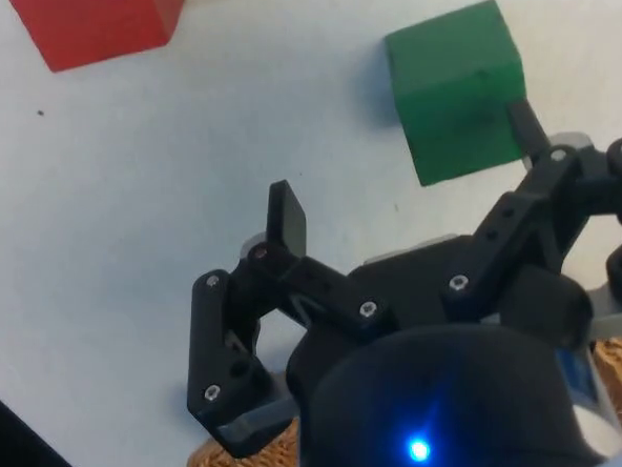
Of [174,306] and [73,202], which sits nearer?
[73,202]

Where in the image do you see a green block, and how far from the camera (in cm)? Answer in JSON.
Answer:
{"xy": [456, 88], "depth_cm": 24.4}

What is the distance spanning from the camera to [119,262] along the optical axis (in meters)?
0.385

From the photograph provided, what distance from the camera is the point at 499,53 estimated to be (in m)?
0.241

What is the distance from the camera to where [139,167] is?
1.101 feet

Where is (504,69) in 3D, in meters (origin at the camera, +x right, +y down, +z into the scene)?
(0.071, -0.060, 0.237)

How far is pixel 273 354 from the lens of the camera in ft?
1.475

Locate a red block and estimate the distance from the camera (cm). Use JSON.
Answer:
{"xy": [95, 12], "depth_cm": 22.6}

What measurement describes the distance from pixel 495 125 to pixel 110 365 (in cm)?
32.8

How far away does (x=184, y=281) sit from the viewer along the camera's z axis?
0.397 metres

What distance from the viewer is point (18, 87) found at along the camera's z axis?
0.303 metres

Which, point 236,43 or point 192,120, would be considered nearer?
point 236,43

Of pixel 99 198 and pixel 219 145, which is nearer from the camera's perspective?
pixel 219 145

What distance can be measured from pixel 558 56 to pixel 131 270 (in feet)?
0.861

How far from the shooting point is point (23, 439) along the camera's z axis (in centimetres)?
63.7

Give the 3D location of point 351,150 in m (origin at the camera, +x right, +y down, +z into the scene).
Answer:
(0.021, -0.042, 0.328)

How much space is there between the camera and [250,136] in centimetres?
32.2

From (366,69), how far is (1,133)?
0.599 ft

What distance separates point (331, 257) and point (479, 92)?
163 millimetres
